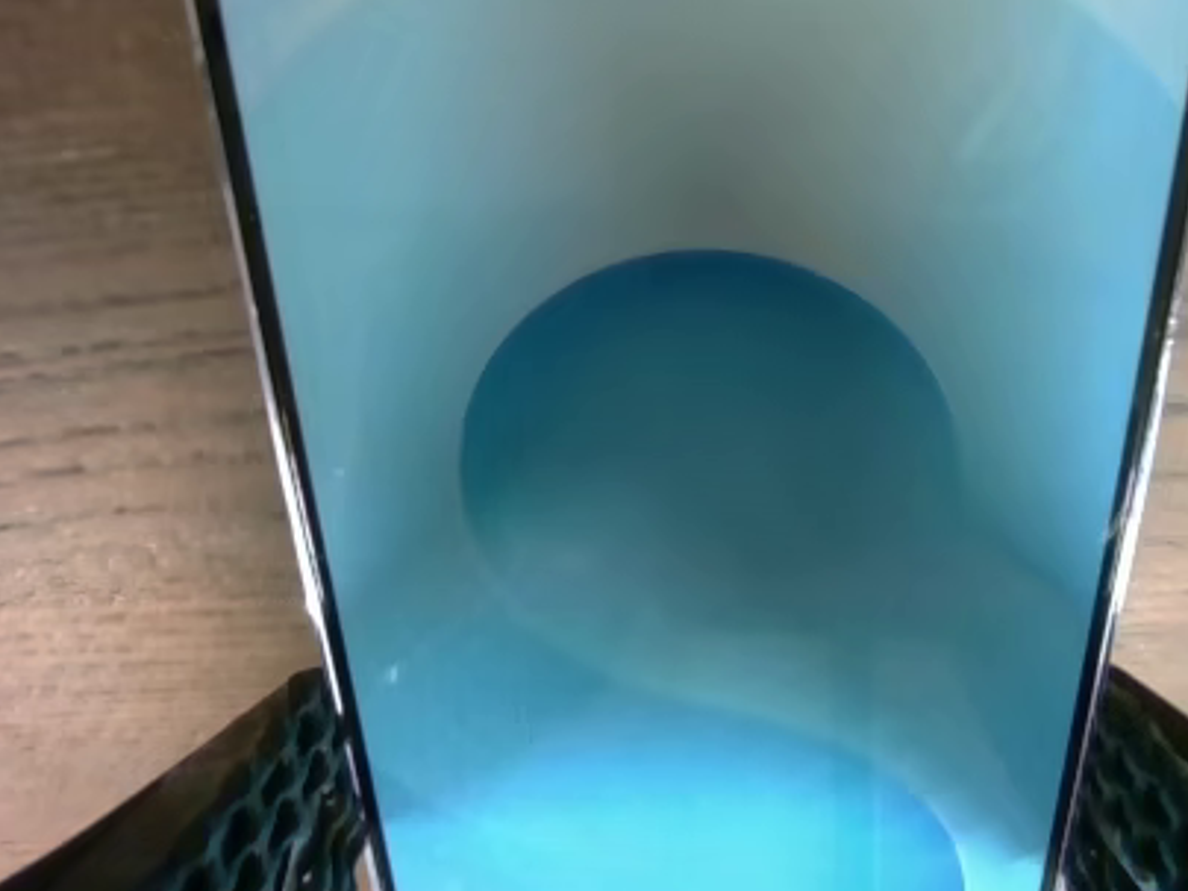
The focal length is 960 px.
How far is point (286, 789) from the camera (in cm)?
8.1
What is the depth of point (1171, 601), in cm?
13.8
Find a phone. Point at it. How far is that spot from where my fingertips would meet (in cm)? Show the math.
Where the fingertips would meet: pixel (713, 721), depth ≈ 9.5 cm
Phone: pixel (716, 133), depth ≈ 7.2 cm
Ahead = object depth − fingertip depth = 7.2 − 9.5 = -2.3 cm
Right of the fingertips ≈ 0.0 cm
Down from the fingertips ≈ -5.2 cm
Total distance = √(ahead² + right² + down²) = √((-2.3)² + 0.0² + (-5.2)²) = 5.7 cm
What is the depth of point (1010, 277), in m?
0.075
